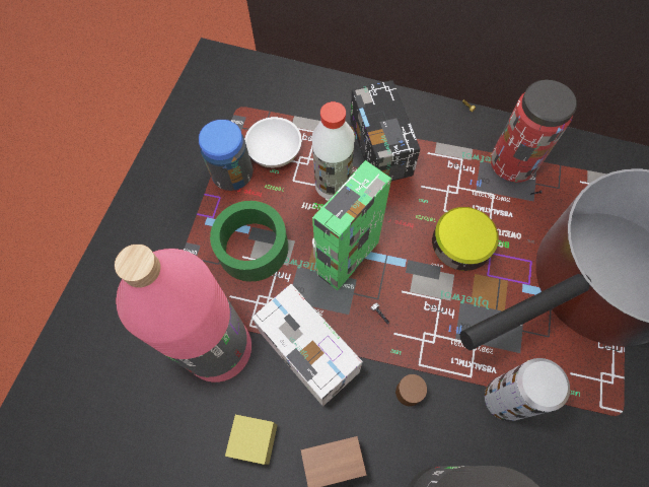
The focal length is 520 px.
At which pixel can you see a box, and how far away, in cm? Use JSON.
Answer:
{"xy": [384, 130], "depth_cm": 72.3}

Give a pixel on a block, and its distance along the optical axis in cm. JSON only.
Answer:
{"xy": [333, 463], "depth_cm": 56.7}

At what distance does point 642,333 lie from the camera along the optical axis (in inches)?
23.79

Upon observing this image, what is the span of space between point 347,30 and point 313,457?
0.82 m

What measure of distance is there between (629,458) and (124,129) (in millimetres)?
1654

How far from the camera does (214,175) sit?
0.73 meters

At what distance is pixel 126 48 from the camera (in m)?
1.88

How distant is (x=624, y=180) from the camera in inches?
26.08

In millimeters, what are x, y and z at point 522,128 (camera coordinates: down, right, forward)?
(-147, 254, 665)

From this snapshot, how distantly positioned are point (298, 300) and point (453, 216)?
24.9 centimetres

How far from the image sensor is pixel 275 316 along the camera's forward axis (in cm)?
61.7

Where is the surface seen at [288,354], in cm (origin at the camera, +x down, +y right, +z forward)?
(12.8, -4.2, 59.9)

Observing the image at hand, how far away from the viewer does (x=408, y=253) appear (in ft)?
2.39

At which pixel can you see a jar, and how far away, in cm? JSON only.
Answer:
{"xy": [225, 154], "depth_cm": 68.5}

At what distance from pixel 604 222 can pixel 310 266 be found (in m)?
0.42

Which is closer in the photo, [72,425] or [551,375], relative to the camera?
[551,375]

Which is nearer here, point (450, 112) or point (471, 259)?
point (471, 259)

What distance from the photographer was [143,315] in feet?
1.41

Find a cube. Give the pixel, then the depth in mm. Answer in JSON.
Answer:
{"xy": [251, 439], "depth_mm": 595}

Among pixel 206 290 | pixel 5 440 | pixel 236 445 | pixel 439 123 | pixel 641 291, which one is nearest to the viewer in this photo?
pixel 206 290

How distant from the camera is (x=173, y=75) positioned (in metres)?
1.83
